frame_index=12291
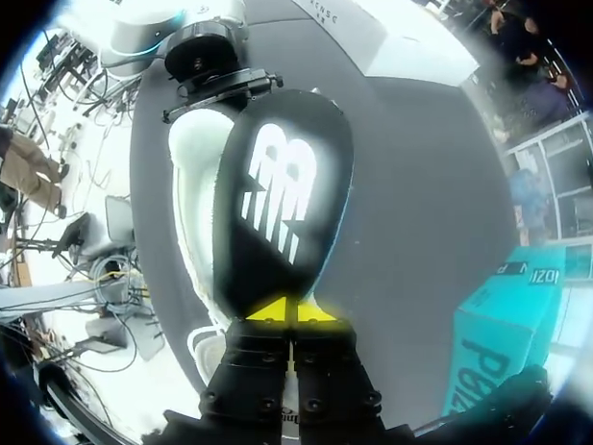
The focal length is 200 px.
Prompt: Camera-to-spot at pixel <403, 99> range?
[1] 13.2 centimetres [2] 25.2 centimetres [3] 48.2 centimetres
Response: [2] 25.2 centimetres

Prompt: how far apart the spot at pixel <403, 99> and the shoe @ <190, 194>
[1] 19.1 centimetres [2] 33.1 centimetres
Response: [2] 33.1 centimetres

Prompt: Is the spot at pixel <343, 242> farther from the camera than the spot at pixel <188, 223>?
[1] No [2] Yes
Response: [2] Yes

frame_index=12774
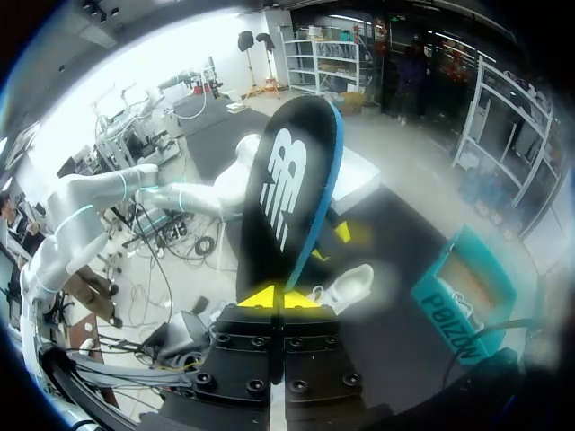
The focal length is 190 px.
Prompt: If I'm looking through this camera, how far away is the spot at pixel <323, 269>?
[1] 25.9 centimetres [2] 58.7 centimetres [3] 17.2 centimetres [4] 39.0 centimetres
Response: [2] 58.7 centimetres

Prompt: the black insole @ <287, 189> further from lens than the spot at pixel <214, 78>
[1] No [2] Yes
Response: [1] No

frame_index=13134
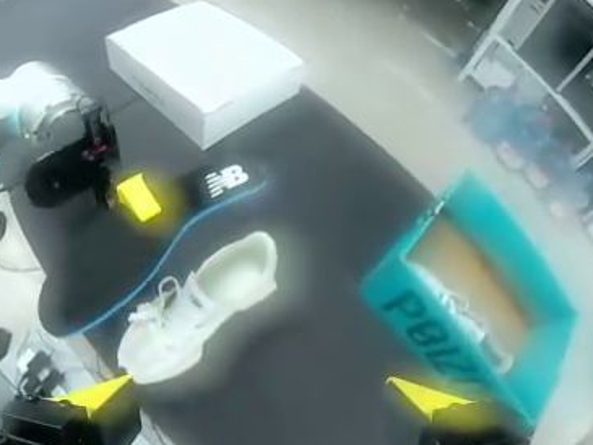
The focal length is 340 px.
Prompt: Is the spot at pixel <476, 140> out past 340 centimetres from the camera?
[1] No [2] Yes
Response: [1] No

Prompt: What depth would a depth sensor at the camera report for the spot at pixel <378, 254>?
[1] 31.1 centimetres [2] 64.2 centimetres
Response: [2] 64.2 centimetres

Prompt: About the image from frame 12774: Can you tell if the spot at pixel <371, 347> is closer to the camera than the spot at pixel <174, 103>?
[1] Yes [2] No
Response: [1] Yes

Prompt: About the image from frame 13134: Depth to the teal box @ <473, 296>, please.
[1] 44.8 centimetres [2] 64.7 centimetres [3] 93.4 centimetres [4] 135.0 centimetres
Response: [2] 64.7 centimetres

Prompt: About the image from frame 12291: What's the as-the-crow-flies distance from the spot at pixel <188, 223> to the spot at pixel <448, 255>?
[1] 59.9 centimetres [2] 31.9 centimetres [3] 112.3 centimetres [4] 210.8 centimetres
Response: [2] 31.9 centimetres

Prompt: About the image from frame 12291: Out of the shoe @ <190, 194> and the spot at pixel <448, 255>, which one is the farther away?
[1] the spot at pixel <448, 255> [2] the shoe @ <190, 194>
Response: [1] the spot at pixel <448, 255>

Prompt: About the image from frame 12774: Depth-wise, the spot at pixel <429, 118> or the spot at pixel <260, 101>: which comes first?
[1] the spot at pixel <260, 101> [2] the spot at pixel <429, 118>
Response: [2] the spot at pixel <429, 118>

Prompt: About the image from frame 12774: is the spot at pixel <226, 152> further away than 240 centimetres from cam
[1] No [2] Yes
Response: [1] No

